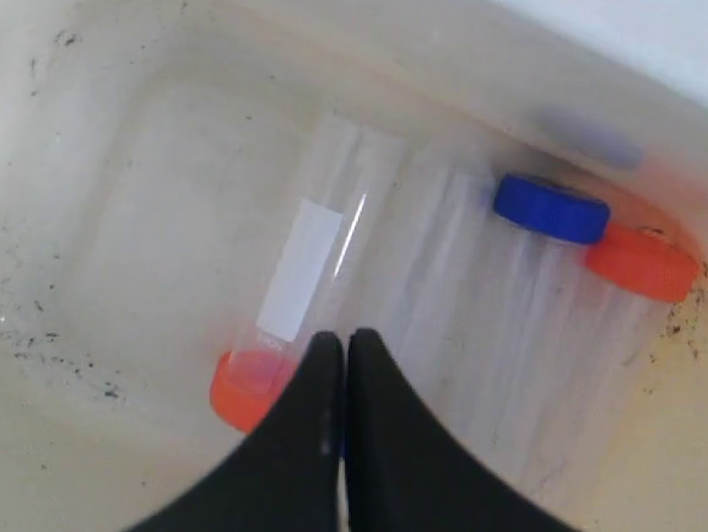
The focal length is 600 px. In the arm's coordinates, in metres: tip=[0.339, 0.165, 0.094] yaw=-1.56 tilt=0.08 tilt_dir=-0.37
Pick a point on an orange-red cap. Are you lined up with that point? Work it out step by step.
Orange-red cap: at (244, 392)
Spot straight below the gripper: (336, 232)
Gap right in the picture: about -0.028 m
Gap up in the picture: about -0.044 m
Picture right, in the arm's axes = (cos(yaw), sin(yaw)) = (cos(-1.56), sin(-1.56)) = (0.011, -1.000)
Picture up, in the arm's axes = (-sin(yaw), cos(yaw)) = (1.000, 0.011)
Move = gap right * picture right + gap up * picture up = -0.028 * (0.011, -1.000) + (-0.044) * (1.000, 0.011) = (-0.044, 0.028) m
Target = tip + move = (0.339, 0.165) + (-0.044, 0.028) = (0.295, 0.193) m
Length of the move = sqrt((-0.044)^2 + 0.028^2) = 0.052 m
Lined up (within 0.02 m)? 0.052 >= 0.02, so no
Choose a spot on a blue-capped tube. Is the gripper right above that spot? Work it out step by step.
Blue-capped tube: at (551, 207)
Spot straight below the gripper: (336, 232)
Gap right in the picture: about 0.065 m
Gap up in the picture: about 0.017 m
Picture right, in the arm's axes = (cos(yaw), sin(yaw)) = (cos(-1.56), sin(-1.56)) = (0.011, -1.000)
Picture up, in the arm's axes = (-sin(yaw), cos(yaw)) = (1.000, 0.011)
Move = gap right * picture right + gap up * picture up = 0.065 * (0.011, -1.000) + 0.017 * (1.000, 0.011) = (0.018, -0.065) m
Target = tip + move = (0.339, 0.165) + (0.018, -0.065) = (0.357, 0.100) m
Length of the move = sqrt(0.018^2 + (-0.065)^2) = 0.067 m
Lined up (within 0.02 m)? 0.067 >= 0.02, so no
